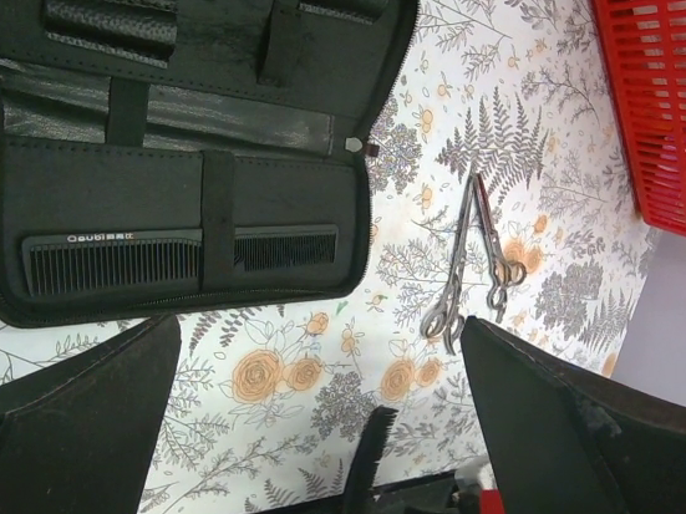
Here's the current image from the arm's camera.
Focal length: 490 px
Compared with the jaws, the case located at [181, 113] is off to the left.
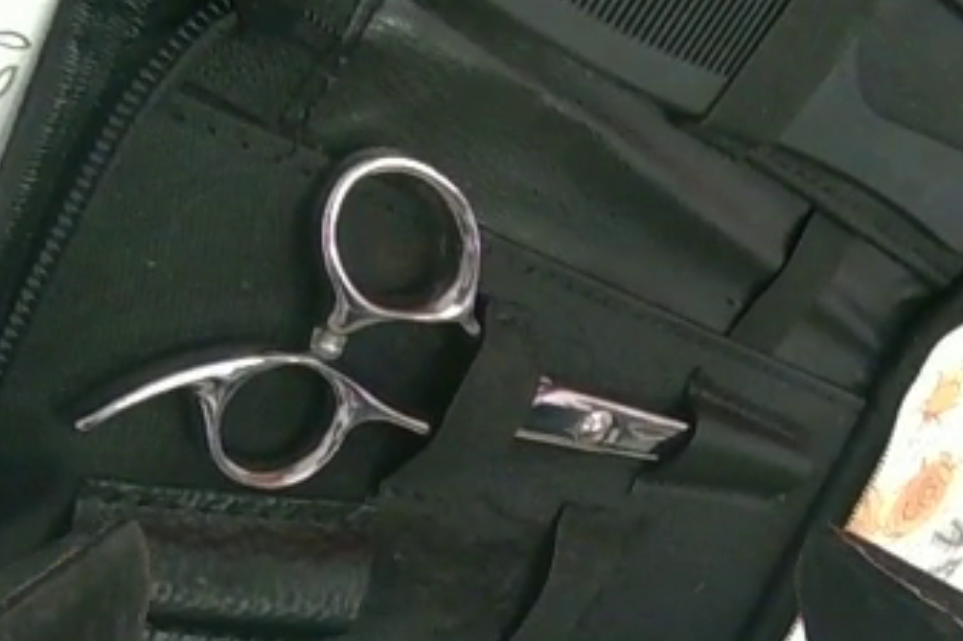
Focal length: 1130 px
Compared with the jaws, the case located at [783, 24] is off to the right.
